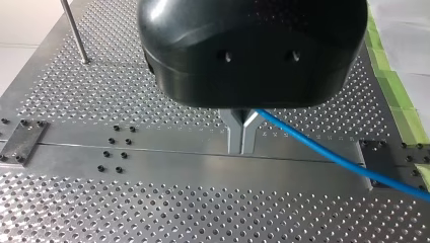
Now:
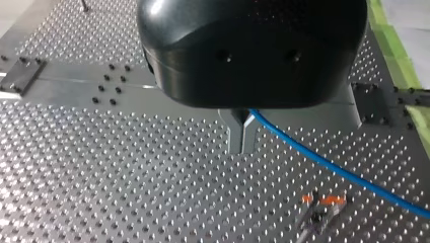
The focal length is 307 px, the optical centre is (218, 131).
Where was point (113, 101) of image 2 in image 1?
[119, 169]
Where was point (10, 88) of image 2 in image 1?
[13, 157]
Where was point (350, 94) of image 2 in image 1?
[359, 153]
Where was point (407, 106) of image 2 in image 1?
[416, 165]
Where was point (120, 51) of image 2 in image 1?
[124, 109]
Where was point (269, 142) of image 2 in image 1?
[281, 211]
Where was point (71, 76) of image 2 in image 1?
[75, 140]
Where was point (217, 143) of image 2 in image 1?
[228, 215]
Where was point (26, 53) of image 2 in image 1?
[28, 114]
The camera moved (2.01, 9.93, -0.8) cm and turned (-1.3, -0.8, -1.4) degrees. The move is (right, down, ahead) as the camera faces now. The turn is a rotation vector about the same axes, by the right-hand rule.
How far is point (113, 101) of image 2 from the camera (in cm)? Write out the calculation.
Match in image 1: (119, 169)
Lens distortion: small
Without the rotation = (119, 169) rotated by (1.3, 0.8, 1.4) degrees = (123, 159)
Disparity in y = 159 - 101 = 58 px
Pixels from centre = 159 - 131 = 28 px
Depth = (focal length * move down - pixels from centre * move ahead) / disparity = (307 * 9.93 - 28 * (-0.8)) / 58 = (3048.51 - (-22.4)) / 58 = 3070.91 / 58 = 52.9 cm
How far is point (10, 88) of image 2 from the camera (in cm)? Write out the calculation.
Match in image 1: (13, 157)
Lens distortion: small
Without the rotation = (13, 157) rotated by (1.3, 0.8, 1.4) degrees = (19, 145)
Disparity in y = 145 - 88 = 57 px
Pixels from centre = 145 - 131 = 14 px
Depth = (focal length * move down - pixels from centre * move ahead) / disparity = (307 * 9.93 - 14 * (-0.8)) / 57 = (3048.51 - (-11.2)) / 57 = 3059.71 / 57 = 53.7 cm
